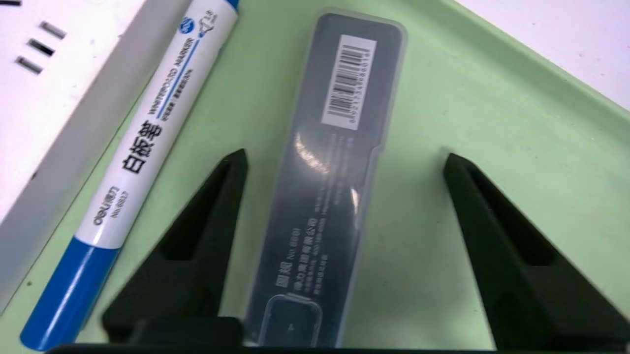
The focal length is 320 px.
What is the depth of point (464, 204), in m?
0.108
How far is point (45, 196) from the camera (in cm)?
10.8
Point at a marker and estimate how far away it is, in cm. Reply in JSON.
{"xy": [62, 310], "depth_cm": 10.6}
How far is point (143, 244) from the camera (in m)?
0.118
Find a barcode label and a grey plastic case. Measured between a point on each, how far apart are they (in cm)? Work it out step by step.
Barcode label: pixel (355, 50), depth ≈ 11.7 cm
Grey plastic case: pixel (309, 257), depth ≈ 10.7 cm
Gap across the image ≈ 7.5 cm
Depth gap = 11.7 − 10.7 = 1.0 cm
Distance = √(gap across the image² + depth gap²) = √(7.5² + 1.0²) = 7.6 cm
